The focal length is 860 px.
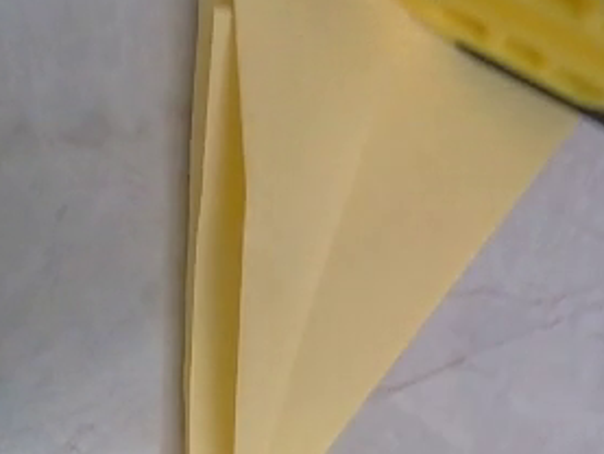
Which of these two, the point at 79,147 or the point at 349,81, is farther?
the point at 349,81

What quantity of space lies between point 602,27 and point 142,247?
74 mm

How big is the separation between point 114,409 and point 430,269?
0.070 metres

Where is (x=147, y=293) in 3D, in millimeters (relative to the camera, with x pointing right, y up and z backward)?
(-24, -10, -133)

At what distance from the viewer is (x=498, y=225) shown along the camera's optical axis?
18.3 cm

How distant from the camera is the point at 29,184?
12.0 cm

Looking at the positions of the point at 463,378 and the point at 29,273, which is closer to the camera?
the point at 29,273

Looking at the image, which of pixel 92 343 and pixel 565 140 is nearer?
pixel 92 343

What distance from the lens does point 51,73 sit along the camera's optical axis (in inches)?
4.76

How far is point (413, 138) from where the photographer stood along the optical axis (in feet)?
0.535

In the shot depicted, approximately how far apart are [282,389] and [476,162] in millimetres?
62

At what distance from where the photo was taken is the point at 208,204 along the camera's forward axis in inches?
5.41

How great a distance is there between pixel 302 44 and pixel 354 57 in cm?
1.2

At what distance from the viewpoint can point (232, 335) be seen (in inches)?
5.62

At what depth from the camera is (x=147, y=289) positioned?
0.133 meters

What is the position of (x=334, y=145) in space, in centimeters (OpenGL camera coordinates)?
(0.6, 1.4, -15.2)

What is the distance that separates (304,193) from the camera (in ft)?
0.488

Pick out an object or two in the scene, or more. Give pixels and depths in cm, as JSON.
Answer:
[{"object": "paper", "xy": [330, 184], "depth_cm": 15.2}]
